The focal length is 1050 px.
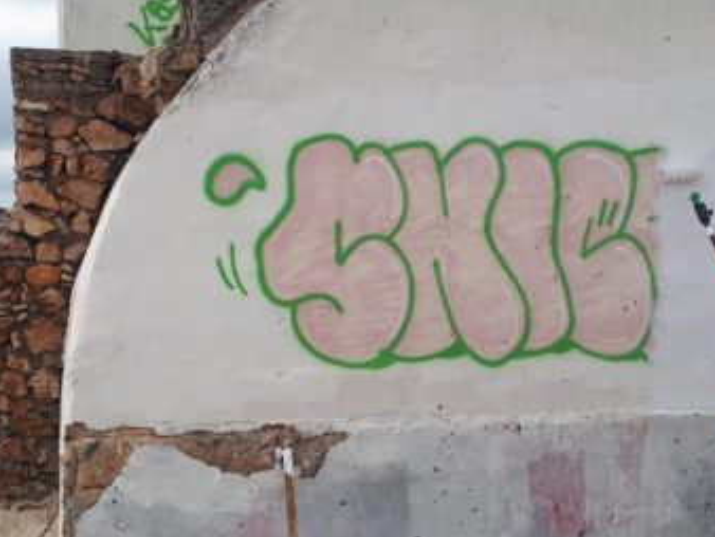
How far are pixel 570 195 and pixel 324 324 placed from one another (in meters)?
1.26

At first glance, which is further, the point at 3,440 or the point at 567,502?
the point at 3,440

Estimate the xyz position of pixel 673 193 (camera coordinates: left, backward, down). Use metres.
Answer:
(-1.47, -4.85, -0.35)

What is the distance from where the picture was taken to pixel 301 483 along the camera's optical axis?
14.6 ft

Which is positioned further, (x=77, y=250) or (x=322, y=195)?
(x=77, y=250)

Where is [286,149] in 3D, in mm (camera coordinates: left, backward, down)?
(295, -4421, -499)

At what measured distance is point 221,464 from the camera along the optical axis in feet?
14.5

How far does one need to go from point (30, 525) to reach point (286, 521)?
2.61 m

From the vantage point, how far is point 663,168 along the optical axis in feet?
15.8

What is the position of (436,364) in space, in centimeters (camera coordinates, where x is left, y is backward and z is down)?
(-35, -458, 42)

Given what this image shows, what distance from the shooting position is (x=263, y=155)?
4.40 m

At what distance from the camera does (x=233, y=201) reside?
4.39 m

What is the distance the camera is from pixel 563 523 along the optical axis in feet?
15.5

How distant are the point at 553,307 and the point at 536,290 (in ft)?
0.37

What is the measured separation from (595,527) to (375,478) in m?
1.08

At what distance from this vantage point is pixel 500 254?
463 centimetres

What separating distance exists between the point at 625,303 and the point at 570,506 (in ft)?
3.16

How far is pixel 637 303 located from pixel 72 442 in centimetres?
256

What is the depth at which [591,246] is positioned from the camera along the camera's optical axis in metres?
4.73

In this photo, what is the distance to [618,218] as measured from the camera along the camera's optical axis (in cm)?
478
